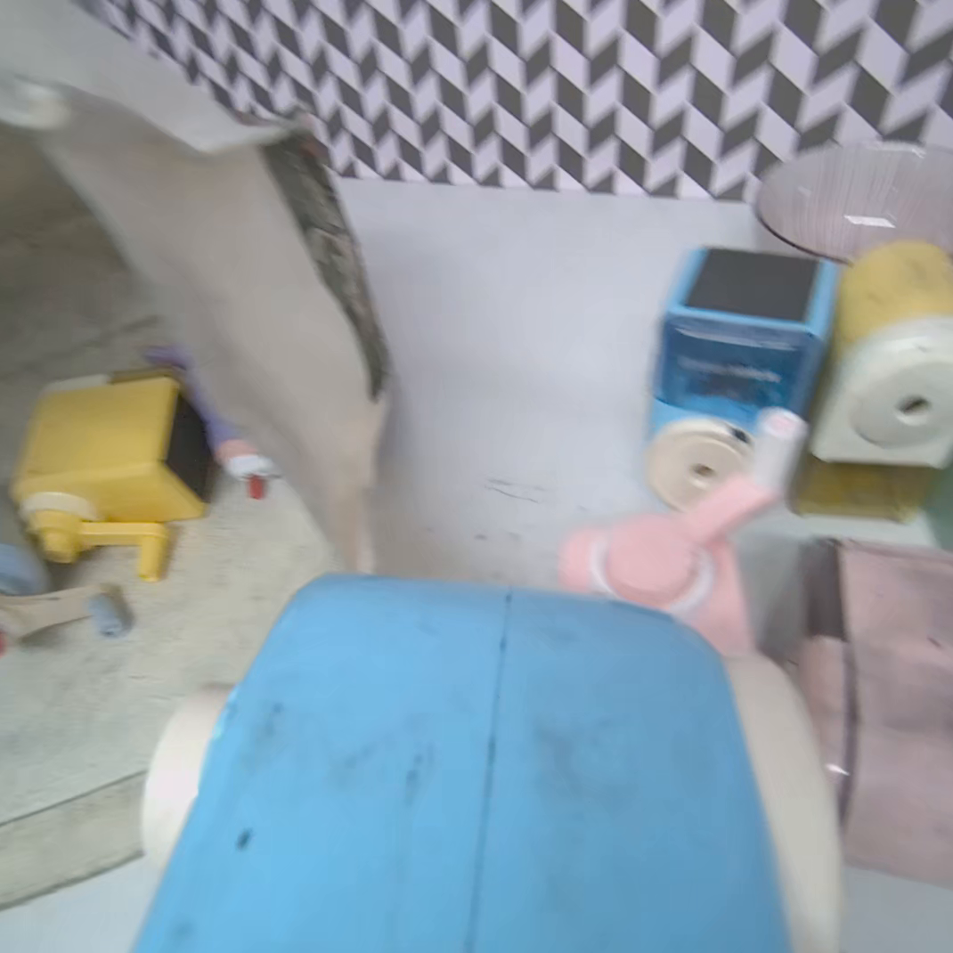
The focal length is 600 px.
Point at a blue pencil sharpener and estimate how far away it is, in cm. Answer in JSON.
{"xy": [748, 313], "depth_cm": 21.1}
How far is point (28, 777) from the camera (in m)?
0.23
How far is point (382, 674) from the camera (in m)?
0.07
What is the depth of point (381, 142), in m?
0.54
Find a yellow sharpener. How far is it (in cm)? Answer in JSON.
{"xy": [113, 473], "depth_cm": 26.4}
